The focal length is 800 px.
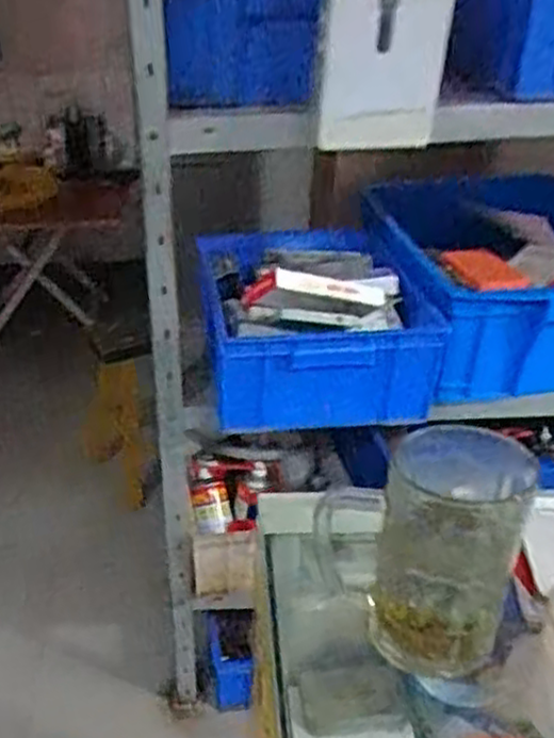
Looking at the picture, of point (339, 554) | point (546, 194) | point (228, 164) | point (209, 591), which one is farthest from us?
point (546, 194)

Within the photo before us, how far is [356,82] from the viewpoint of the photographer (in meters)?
0.944

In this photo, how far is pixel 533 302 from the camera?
44.85 inches

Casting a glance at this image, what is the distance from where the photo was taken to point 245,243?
1.285m

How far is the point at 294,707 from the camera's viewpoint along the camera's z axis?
679mm

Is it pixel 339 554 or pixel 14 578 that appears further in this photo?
pixel 14 578

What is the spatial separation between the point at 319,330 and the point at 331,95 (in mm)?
270

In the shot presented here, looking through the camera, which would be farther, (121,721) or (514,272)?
(121,721)

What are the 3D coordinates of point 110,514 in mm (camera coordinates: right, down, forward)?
(-418, 366, 1942)

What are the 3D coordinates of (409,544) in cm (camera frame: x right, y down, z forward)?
(8.0, 10.8, 48.6)

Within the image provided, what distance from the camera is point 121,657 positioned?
1717 mm

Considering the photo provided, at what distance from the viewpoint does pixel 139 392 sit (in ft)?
6.567

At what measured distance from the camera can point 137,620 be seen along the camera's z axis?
1742 mm

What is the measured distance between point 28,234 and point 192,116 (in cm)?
195.8

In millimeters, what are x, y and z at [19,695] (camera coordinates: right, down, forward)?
(-573, 729, 1636)

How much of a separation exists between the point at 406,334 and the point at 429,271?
0.261 meters

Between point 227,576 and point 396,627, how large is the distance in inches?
34.06

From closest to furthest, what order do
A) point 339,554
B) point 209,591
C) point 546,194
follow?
1. point 339,554
2. point 209,591
3. point 546,194

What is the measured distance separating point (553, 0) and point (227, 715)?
3.956 ft

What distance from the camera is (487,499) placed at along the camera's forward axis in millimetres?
473

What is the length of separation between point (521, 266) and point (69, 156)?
1788mm

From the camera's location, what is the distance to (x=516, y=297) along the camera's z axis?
3.728ft

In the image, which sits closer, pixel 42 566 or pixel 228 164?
pixel 228 164
